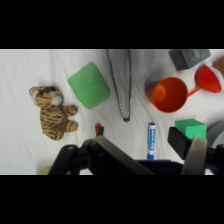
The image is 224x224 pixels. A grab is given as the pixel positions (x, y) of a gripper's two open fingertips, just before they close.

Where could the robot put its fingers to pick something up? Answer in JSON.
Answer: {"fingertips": [[160, 112], [169, 76]]}

